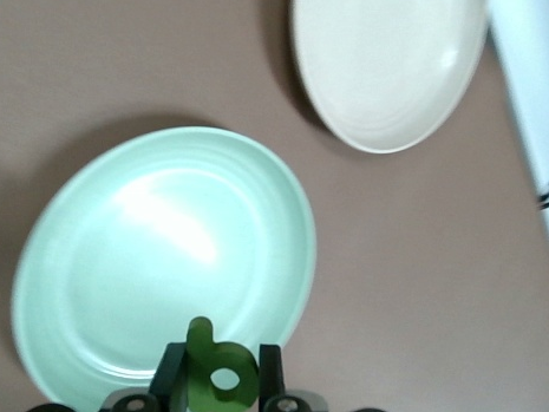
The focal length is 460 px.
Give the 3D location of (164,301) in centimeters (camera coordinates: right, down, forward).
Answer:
(-7.2, 6.2, 29.4)

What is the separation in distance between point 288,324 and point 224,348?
211 mm

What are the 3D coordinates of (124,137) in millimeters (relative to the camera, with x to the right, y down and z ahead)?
(-86, -39, 258)

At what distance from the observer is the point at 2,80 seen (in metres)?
0.217

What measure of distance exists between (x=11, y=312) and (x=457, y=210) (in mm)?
397

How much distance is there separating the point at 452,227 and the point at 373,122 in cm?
17.1

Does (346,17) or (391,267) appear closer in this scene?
(346,17)

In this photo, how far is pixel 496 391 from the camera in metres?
0.617

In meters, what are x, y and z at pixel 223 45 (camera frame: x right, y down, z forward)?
(-0.031, -0.098, 0.280)

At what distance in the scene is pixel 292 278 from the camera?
1.141 feet

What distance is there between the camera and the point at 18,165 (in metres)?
0.229

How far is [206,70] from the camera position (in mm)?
277

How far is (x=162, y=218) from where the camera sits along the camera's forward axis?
279 mm

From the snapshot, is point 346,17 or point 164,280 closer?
point 164,280

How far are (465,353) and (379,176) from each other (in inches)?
11.28

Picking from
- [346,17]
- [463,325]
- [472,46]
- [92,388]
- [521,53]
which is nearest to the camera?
[92,388]

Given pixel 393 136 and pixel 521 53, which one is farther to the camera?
pixel 521 53

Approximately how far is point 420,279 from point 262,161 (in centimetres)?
24.1

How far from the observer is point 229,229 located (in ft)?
1.018

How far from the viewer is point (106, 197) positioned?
254 millimetres

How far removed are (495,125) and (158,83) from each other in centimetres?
35.0

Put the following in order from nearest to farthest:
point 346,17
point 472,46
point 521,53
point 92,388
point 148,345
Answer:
1. point 92,388
2. point 148,345
3. point 346,17
4. point 472,46
5. point 521,53

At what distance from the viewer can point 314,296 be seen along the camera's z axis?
37.7 cm
